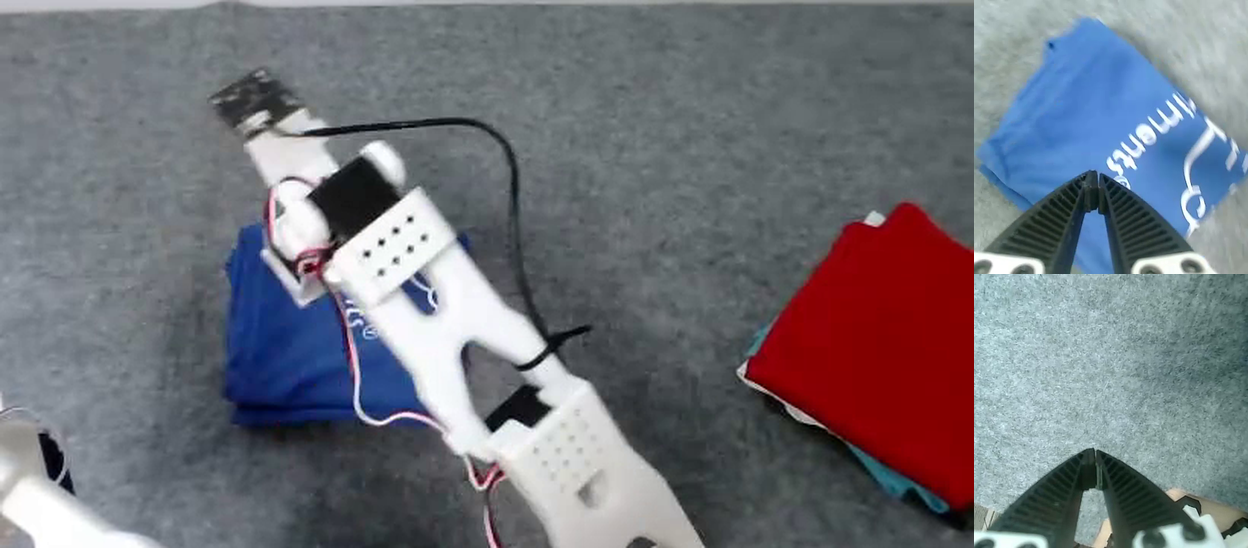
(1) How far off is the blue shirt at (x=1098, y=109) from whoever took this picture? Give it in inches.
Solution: 7.9
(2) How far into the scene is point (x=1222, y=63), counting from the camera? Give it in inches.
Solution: 7.8
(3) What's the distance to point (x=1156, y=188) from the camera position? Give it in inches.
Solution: 8.0
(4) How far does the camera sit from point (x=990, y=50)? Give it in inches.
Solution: 8.0
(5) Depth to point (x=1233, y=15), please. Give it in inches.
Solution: 7.6
